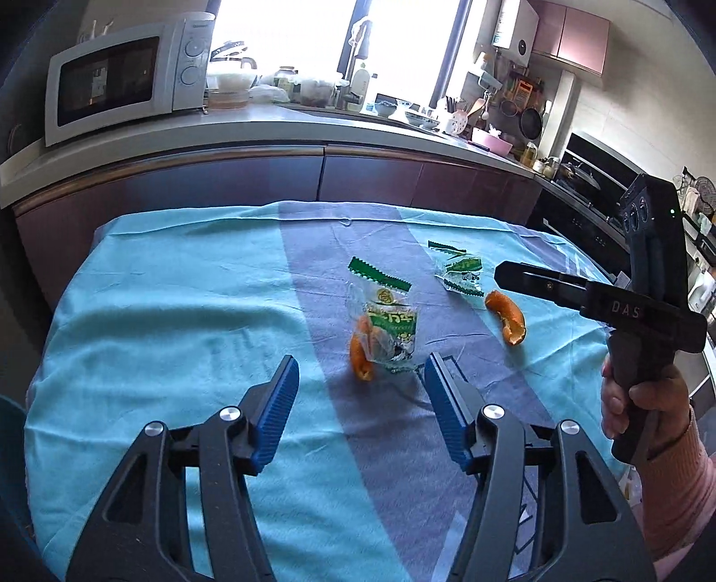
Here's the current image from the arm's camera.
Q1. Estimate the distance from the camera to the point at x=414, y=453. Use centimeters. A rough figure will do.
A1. From where the picture was taken, the point at x=414, y=453 is about 14 centimetres away.

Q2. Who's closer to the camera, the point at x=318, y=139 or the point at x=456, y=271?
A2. From the camera's viewpoint, the closer of the point at x=318, y=139 and the point at x=456, y=271 is the point at x=456, y=271.

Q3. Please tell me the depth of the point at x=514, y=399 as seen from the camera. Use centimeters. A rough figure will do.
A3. As far as I can tell, the point at x=514, y=399 is 19 centimetres from the camera.

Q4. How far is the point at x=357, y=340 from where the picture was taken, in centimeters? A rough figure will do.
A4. Relative to the camera, the point at x=357, y=340 sits at a depth of 18 centimetres.

